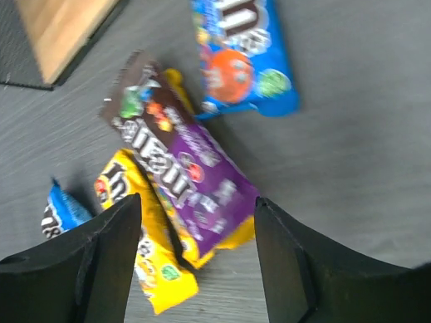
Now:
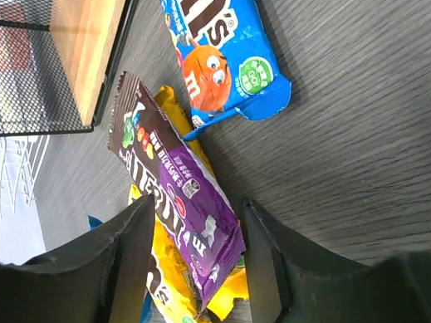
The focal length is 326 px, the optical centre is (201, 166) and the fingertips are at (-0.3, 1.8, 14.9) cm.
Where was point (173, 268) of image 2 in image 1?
[155, 226]
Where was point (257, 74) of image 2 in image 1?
[274, 82]
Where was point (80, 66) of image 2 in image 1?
[54, 23]
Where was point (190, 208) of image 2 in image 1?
[208, 173]
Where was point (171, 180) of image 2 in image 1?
[188, 150]
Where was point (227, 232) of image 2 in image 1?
[244, 194]
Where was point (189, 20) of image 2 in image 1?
[223, 26]
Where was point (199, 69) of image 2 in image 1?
[225, 67]
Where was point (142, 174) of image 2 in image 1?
[147, 143]
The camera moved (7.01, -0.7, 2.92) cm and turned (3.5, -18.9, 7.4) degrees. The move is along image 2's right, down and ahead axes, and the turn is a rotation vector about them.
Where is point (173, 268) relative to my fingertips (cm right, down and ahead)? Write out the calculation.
Match in image 1: (155, 226)
Lens distortion: small
Corrected for the turn = (155, 226) rotated by (-3.5, 18.9, -7.4) degrees = (273, 246)
Disparity in x = 273 − 173 = 100 px
Pixels from centre = 273 − 201 = 72 px
Depth = (focal length × move right − pixels from centre × move ahead) / disparity = (326 × 7.01 − 72 × 2.92) / 100 = (2285.26 − 210.24) / 100 = 2075.02 / 100 = 20.8 cm
Right of the camera = (x − centre x) × depth / focal length = (173 − 201) × 20.8 / 326 = -1.8 cm
Down from the camera = (y − centre y) × depth / focal length = (268 − 166) × 20.8 / 326 = 6.5 cm
Offset = (right, down, depth) − fingertips = (-1.8, 6.5, 20.8) − (-0.3, 1.8, 14.9) = (-1.5, 4.7, 5.9) cm
Would closing now pinch that exact spot? no
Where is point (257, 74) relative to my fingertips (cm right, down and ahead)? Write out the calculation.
Match in image 1: (274, 82)
Lens distortion: small
Corrected for the turn = (274, 82) rotated by (-3.5, 18.9, -7.4) degrees = (386, 76)
Disparity in x = 386 − 257 = 129 px
Pixels from centre = 386 − 201 = 185 px
Depth = (focal length × move right − pixels from centre × move ahead) / disparity = (326 × 7.01 − 185 × 2.92) / 129 = (2285.26 − 540.2) / 129 = 1745.06 / 129 = 13.5 cm
Right of the camera = (x − centre x) × depth / focal length = (257 − 201) × 13.5 / 326 = 2.3 cm
Down from the camera = (y − centre y) × depth / focal length = (74 − 166) × 13.5 / 326 = -3.8 cm
Offset = (right, down, depth) − fingertips = (2.3, -3.8, 13.5) − (-0.3, 1.8, 14.9) = (2.6, -5.6, -1.4) cm
Would closing now pinch that exact spot? no
